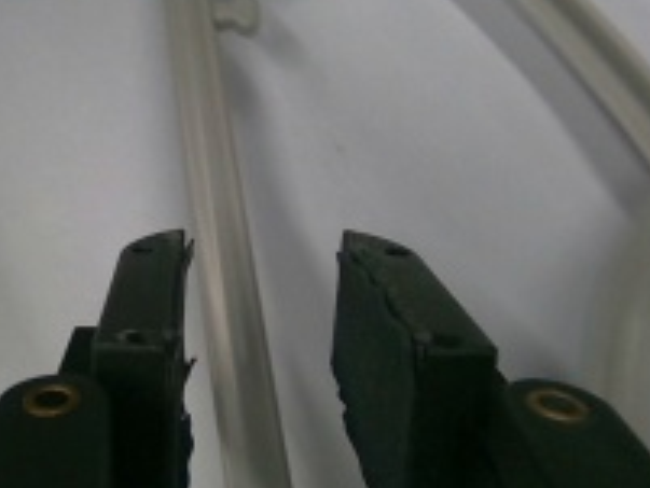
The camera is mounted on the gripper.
**Range to pixel (312, 198)? Measure in cm.**
15.7 cm

**Can you estimate how far pixel (486, 159) is from pixel (312, 198)? Measure in cm.**
3.8 cm

**Tell me the distance from the viewpoint to pixel (460, 344). Measure in cm.**
7.7 cm

**Is pixel (56, 88) more remote from the camera than pixel (108, 353)?**
yes

**Would you say pixel (512, 189) sits under 40 cm away from the camera?**
yes

**Along the viewing direction, how far away is pixel (486, 159)? Measure in cm.**
16.0 cm

**Please determine how far apart pixel (56, 88) and pixel (512, 189) are. Measure in cm.**
11.0 cm

